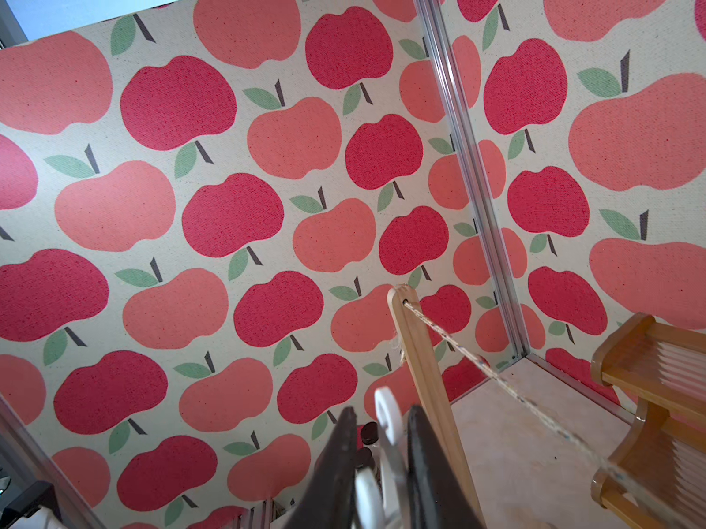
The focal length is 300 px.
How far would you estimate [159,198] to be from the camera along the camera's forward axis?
59.0 cm

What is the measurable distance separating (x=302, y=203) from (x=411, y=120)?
30.6cm

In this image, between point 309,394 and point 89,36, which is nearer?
point 89,36

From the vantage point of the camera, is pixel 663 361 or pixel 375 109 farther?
pixel 375 109

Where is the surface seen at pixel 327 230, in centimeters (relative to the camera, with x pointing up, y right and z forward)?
(7.2, -5.3, 66.1)

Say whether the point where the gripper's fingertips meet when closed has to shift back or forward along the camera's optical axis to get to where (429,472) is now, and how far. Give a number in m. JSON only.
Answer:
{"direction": "back", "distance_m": 0.027}

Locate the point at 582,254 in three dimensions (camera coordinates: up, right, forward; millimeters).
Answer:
(17, 435, 523)

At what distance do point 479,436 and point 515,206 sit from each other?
47.8cm

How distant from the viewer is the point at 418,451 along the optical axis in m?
0.076

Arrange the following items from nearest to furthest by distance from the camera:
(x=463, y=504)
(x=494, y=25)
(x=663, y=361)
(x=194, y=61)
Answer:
(x=463, y=504)
(x=663, y=361)
(x=494, y=25)
(x=194, y=61)

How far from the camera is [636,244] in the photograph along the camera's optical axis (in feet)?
1.396

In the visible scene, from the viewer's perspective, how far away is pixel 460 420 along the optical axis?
0.689 meters

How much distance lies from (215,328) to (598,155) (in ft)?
2.505

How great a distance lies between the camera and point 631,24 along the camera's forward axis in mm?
334

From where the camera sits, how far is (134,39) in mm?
538

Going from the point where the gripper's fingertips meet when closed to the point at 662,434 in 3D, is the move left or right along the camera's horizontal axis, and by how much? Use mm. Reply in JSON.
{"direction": "right", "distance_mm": 374}

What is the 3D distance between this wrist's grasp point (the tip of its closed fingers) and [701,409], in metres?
0.323

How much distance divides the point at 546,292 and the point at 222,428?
0.786m

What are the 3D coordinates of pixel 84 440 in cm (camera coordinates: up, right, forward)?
(-32.3, -52.6, 64.8)

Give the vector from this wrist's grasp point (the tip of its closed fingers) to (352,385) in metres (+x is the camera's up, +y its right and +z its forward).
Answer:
(-0.229, -0.007, 0.644)

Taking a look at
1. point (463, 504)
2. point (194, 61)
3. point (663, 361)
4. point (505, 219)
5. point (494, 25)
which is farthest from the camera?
point (505, 219)

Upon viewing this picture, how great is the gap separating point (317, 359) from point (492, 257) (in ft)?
1.635

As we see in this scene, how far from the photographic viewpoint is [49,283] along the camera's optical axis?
0.589 metres

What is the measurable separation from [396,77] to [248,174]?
37.3 cm

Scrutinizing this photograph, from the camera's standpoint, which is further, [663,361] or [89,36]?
[89,36]

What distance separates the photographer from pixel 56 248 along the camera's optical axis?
58.0cm

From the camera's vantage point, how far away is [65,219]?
574mm
